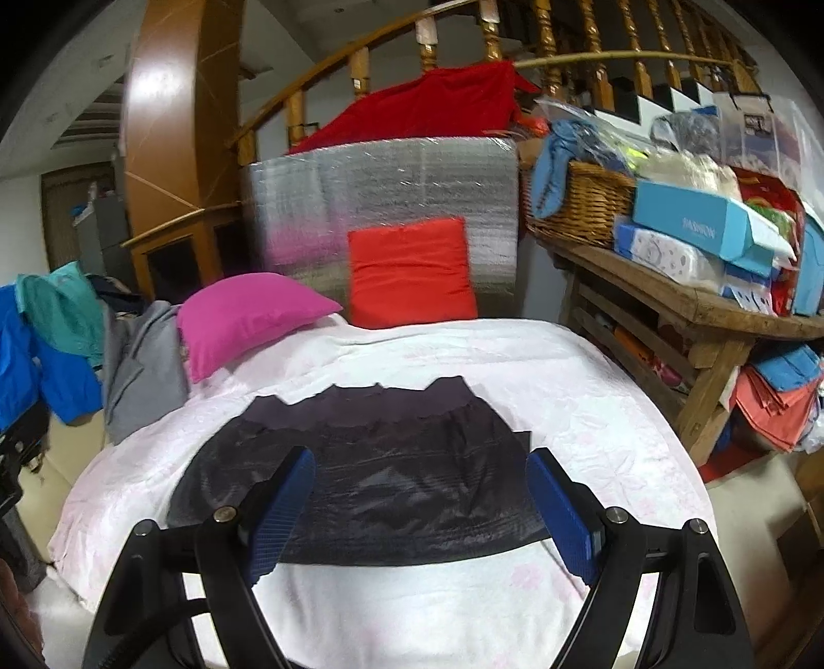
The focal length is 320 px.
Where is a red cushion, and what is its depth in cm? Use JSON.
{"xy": [412, 272], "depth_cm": 97.9}
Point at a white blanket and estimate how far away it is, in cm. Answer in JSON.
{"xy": [591, 371], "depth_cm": 64.1}
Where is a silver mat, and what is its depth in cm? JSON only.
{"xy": [381, 190], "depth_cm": 97.6}
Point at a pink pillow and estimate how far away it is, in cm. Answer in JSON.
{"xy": [247, 319], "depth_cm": 63.6}
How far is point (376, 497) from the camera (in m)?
0.34
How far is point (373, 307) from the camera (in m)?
0.95
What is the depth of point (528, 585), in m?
0.28
